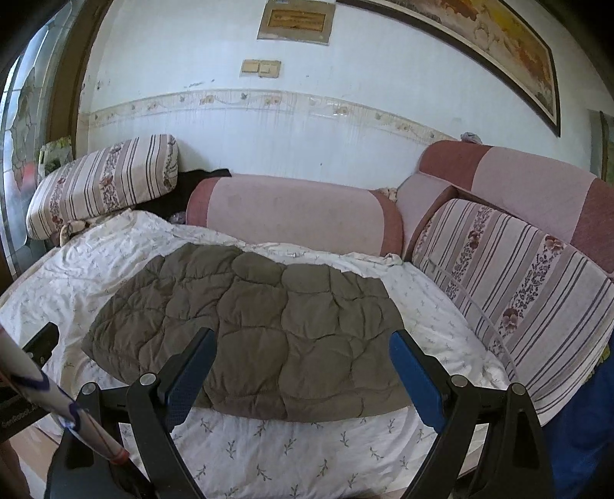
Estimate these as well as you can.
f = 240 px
**Question:** Between the spot at [309, 372] and the spot at [216, 363], what's the distance, in millimeters?
**Answer:** approximately 120 millimeters

**Question:** How much more distant than the spot at [141, 345] is the spot at [389, 199], in millimeters?
**Answer:** approximately 699 millimeters

**Question:** What's the z-distance of the spot at [309, 372] from the camera, in millimeters?
**Answer:** approximately 286 millimeters

**Question:** What's the camera's distance to the spot at [160, 351], in millimeters?
**Answer:** approximately 257 millimeters

**Question:** Say the depth of the spot at [164, 104]. Report lengths in millimeters.
**Answer:** approximately 774 millimeters

